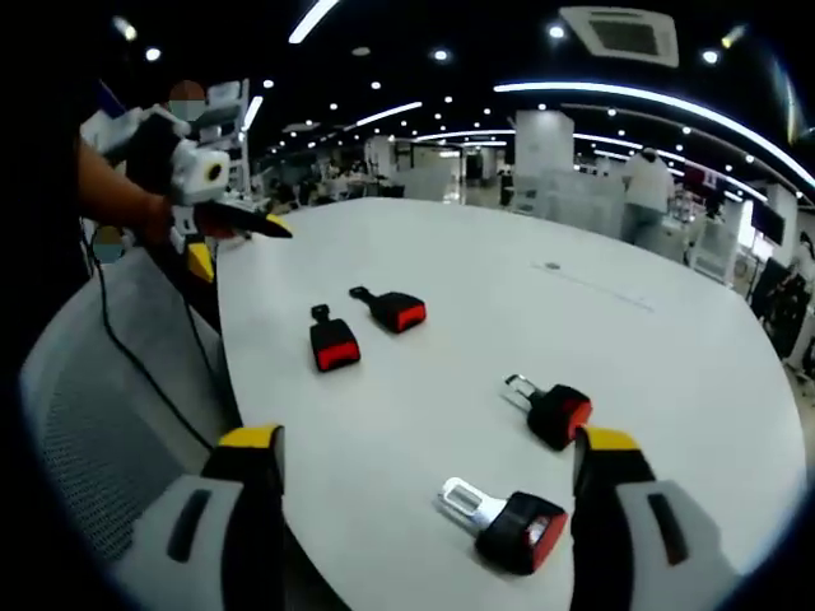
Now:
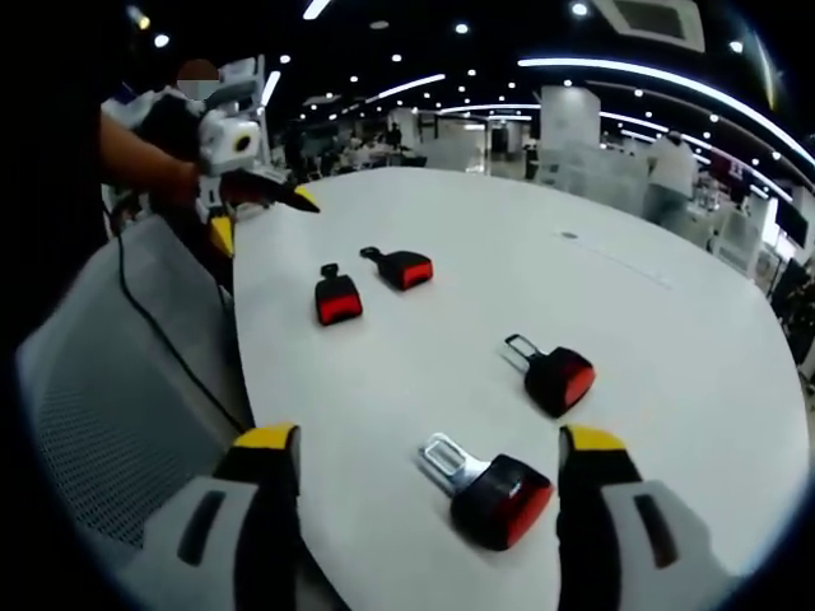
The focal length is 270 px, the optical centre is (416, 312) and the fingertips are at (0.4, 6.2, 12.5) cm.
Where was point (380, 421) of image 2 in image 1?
[393, 469]
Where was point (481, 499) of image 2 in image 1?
[503, 533]
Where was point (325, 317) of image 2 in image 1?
[323, 364]
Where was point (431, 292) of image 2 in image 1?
[425, 334]
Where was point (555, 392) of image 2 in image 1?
[558, 428]
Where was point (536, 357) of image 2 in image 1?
[536, 395]
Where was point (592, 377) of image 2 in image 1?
[589, 410]
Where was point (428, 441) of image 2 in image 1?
[445, 486]
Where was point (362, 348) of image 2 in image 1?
[362, 395]
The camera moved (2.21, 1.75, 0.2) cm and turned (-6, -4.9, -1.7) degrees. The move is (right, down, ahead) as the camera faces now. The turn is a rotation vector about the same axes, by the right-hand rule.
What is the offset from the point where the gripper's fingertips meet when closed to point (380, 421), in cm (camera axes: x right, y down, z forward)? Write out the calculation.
Same point in image 1: (393, 469)
Lens distortion: significant, but it mostly cancels in the depth
Without the rotation = (393, 469) rotated by (6, 4.9, 1.7) degrees = (413, 432)
Shift in x = 413 − 380 = 33 px
Pixels from centre = 413 − 416 = -3 px
Depth = (focal length × move right − pixels from centre × move ahead) ÷ shift = (270 × 2.21 − (-3) × 0.2) ÷ 33 = (596.7 − (-0.6)) ÷ 33 = 597.3 ÷ 33 = 18.1 cm
Right of the camera ≈ -2.6 cm
Down from the camera ≈ 7.9 cm
From the fingertips = (right, down, depth) − fingertips = (-2.6, 7.9, 18.1) − (0.4, 6.2, 12.5) = (-3.0, 1.7, 5.6) cm
Is that point where the fingertips would close? no
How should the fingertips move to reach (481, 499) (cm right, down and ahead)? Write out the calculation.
Same point in image 1: (503, 533)
Lens distortion: too large to triangulate
Depth by eye ≈ 11.6 cm
Right of the camera ≈ 3.5 cm
Down from the camera ≈ 10.1 cm
From the fingertips = (right, down, depth) − fingertips = (3.5, 10.1, 11.6) − (0.4, 6.2, 12.5) = (3.1, 3.9, -0.9) cm
Is that point where the fingertips would close? no
